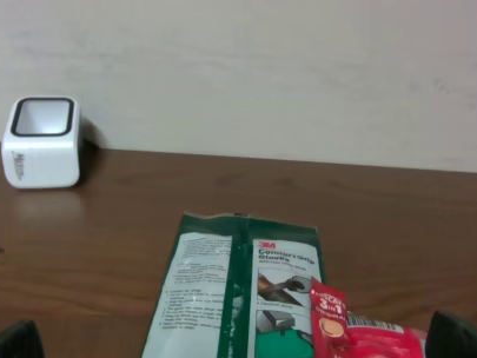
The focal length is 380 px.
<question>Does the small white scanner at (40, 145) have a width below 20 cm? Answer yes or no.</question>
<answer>Yes.</answer>
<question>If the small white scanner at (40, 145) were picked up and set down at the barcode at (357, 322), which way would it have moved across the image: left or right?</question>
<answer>Right.</answer>
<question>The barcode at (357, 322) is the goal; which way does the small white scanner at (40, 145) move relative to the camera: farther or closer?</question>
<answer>Closer.</answer>
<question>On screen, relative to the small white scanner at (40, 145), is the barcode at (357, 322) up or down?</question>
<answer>Down.</answer>
